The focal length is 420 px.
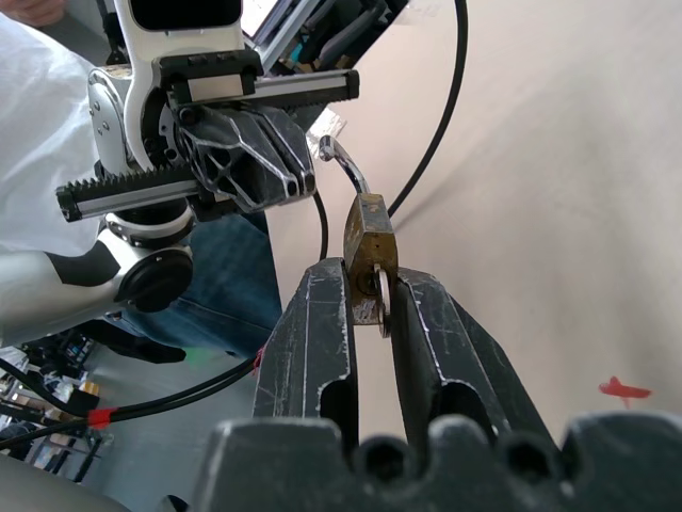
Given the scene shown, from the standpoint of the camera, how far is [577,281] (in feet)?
0.60

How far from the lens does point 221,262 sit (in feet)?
2.02

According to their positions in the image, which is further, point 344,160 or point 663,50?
point 663,50

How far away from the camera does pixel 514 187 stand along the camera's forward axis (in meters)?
0.24

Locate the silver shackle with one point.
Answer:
(341,159)

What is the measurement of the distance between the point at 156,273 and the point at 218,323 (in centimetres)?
34.6

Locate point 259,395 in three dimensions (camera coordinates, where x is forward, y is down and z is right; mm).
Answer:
(60, 20, -11)

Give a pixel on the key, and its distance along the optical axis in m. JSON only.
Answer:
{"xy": [379, 303], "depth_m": 0.093}

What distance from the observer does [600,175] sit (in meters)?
0.20

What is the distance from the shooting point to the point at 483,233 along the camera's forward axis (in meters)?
0.24

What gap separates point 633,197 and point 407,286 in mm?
156

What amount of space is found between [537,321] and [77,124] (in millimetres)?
552

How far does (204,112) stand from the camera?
0.15 m

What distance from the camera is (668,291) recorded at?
0.15m

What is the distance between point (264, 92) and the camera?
157mm

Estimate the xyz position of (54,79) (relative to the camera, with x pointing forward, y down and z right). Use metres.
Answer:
(0.493, -0.210, -0.333)

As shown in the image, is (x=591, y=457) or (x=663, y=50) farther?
(x=663, y=50)

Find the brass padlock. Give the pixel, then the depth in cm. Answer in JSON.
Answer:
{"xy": [369, 236], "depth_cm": 9.1}

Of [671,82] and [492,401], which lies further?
[671,82]

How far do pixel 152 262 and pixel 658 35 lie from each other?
345mm
